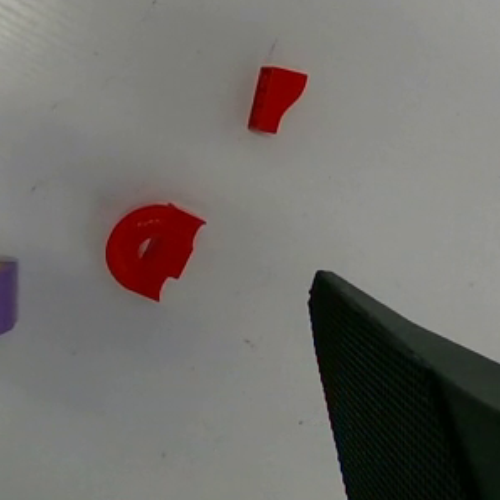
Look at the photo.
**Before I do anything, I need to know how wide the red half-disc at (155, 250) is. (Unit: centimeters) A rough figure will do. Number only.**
4

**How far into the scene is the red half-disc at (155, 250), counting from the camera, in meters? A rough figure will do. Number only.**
0.32

